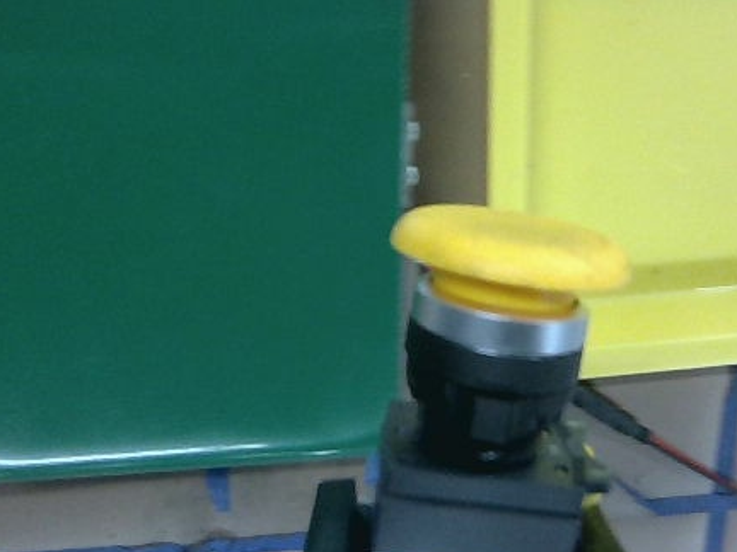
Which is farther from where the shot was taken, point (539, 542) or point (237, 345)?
point (237, 345)

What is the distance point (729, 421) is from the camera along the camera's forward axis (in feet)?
1.20

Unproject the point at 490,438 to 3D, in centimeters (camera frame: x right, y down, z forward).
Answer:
(2.0, 2.7, 13.2)

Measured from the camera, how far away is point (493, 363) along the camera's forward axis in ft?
0.42

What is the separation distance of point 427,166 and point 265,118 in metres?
0.10

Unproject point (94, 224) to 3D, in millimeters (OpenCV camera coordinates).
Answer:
(-83, -16, 242)

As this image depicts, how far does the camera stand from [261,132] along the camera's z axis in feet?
0.78

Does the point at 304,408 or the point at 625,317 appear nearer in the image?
the point at 304,408

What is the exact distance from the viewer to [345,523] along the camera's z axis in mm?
141

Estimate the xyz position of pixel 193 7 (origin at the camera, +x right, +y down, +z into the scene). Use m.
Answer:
(-0.051, -0.078, 0.227)

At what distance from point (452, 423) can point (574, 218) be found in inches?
8.41

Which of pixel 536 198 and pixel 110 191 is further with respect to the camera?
pixel 536 198

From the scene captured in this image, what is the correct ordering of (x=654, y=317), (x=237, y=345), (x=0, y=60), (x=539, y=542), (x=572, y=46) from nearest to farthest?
(x=539, y=542) < (x=0, y=60) < (x=237, y=345) < (x=572, y=46) < (x=654, y=317)

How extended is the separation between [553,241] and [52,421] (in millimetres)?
192

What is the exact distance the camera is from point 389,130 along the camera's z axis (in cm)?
24.2

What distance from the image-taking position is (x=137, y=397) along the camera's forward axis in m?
0.26

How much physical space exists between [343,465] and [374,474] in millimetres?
210

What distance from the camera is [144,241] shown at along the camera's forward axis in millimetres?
246

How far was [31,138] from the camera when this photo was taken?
233mm

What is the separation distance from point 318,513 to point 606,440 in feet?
0.82

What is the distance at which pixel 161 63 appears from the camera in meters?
0.23

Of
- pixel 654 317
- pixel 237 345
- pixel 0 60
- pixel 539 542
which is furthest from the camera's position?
pixel 654 317

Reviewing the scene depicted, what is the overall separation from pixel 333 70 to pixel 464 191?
10.4 centimetres
